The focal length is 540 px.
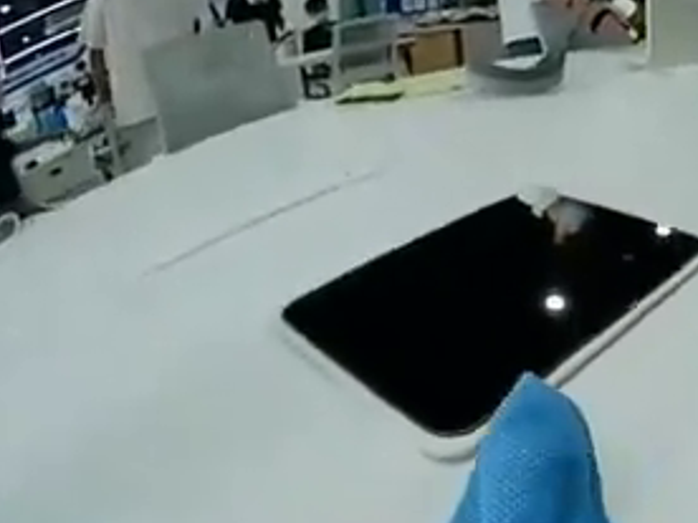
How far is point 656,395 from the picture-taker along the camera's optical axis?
0.634ft

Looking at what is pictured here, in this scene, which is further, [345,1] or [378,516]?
[345,1]

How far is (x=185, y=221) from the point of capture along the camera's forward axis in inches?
22.53

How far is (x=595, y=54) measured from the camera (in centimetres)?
130.5

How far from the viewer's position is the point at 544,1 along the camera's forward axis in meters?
1.445

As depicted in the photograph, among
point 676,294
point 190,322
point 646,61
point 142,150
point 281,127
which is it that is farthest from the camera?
point 142,150

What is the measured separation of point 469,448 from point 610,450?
0.184ft

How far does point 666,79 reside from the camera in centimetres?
87.5

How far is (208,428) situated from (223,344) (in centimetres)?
7.3

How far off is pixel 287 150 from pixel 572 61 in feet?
2.638

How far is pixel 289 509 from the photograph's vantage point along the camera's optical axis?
0.195 meters

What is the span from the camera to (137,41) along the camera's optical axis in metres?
1.965

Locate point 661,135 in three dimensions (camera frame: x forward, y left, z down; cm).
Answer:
(52.6, -34.1, -16.0)

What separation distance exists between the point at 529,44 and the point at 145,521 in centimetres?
169.2

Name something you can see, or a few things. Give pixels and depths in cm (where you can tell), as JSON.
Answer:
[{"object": "white counter", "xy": [44, 501]}, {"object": "mirror", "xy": [496, 301]}, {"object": "blue cleaning cloth", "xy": [532, 501], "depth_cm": 11.7}]

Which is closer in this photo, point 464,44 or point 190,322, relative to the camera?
point 190,322

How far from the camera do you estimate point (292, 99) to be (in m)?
1.784

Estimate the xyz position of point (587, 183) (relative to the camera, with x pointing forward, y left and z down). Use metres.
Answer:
(0.417, -0.196, -0.072)
